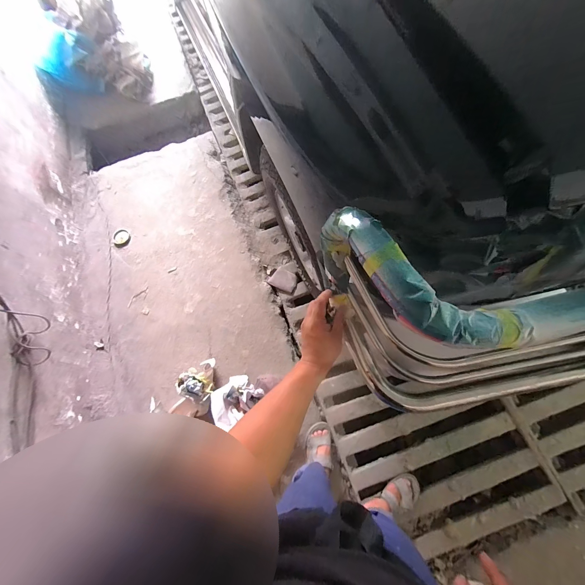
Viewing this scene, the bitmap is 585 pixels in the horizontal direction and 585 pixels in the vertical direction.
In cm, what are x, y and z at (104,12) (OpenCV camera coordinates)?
(-130.3, -194.8, 186.6)

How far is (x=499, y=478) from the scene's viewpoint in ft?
3.517

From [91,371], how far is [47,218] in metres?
0.810

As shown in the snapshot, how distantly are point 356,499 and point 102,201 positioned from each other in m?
2.085

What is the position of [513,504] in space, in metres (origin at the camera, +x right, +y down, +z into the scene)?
(0.846, 0.813, 1.029)

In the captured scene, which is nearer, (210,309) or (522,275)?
(522,275)

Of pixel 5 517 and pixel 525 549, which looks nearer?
pixel 5 517

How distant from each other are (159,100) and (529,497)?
10.217 feet

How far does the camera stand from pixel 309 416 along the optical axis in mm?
1186

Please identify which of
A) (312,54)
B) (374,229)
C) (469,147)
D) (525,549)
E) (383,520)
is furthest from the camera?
(525,549)

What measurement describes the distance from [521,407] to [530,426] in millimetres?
81

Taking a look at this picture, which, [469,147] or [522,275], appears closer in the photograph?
[469,147]

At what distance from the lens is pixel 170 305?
1.372 meters

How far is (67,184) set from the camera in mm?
1657

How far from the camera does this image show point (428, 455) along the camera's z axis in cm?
110.8

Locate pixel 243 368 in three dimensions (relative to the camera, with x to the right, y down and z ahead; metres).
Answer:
(-0.227, 0.356, 1.255)

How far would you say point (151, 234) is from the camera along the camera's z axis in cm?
152.2

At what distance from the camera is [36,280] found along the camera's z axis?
45.68 inches

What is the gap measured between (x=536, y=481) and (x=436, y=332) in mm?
1342

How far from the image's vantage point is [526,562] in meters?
0.992

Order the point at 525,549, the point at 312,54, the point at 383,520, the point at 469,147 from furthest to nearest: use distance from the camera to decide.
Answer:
the point at 525,549, the point at 383,520, the point at 312,54, the point at 469,147

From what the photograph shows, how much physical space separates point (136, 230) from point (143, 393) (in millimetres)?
898

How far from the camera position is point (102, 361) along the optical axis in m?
1.272
